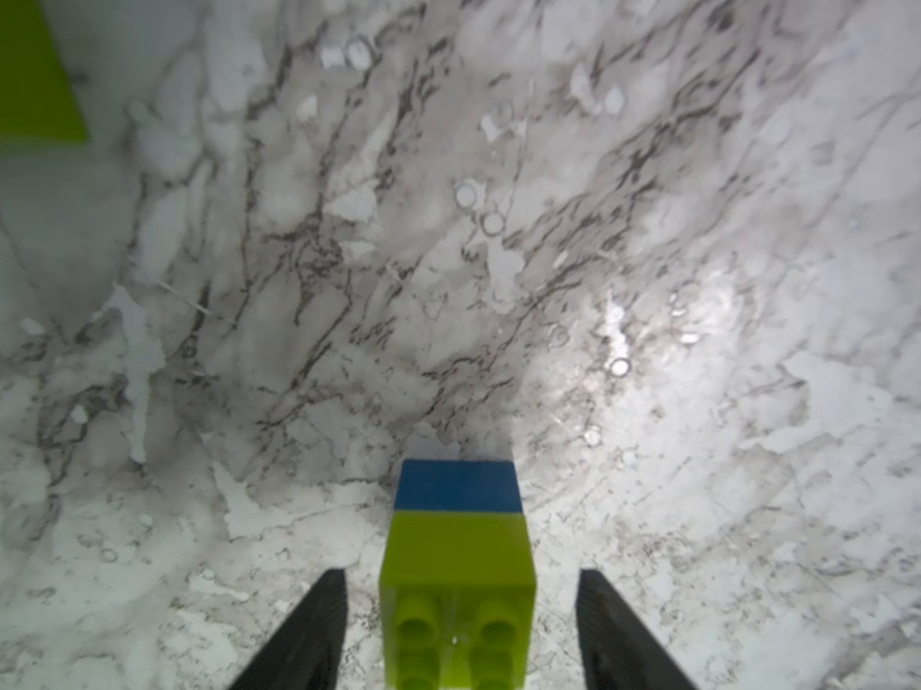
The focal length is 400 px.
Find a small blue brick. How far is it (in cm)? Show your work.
Location: (440, 486)
Opposite edges: (398, 484), (518, 487)
Size in the image = sqrt((518 - 398)^2 + (487 - 484)^2) = 120 px
Real size: about 3.0 cm
Distance = focal length * real size / size in the image = 400 * 3.0 / 120 = 10.0 cm
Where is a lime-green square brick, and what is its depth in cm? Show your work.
Location: (460, 577)
Opposite edges: (380, 605), (533, 607)
Size in the image = sqrt((533 - 380)^2 + (607 - 605)^2) = 153 px
Real size: about 3.0 cm
Distance = focal length * real size / size in the image = 400 * 3.0 / 153 = 7.8 cm
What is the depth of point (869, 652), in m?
0.141
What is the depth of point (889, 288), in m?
0.093
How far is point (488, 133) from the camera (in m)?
0.081
